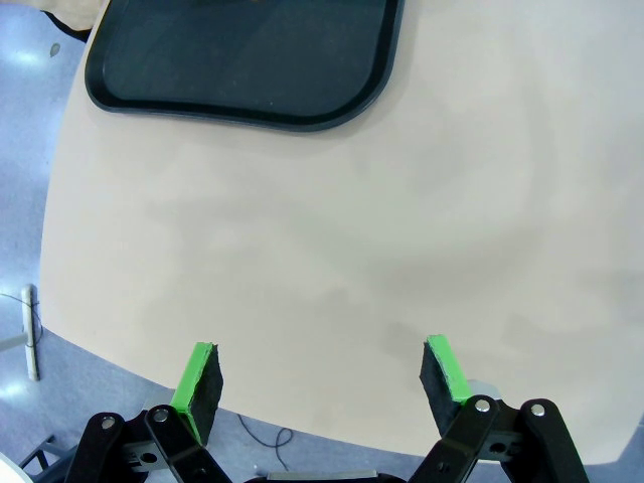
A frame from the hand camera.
Q1. Of the surface at (184, 251) and the surface at (538, 262), is the latter farther from the camera?
A1. No

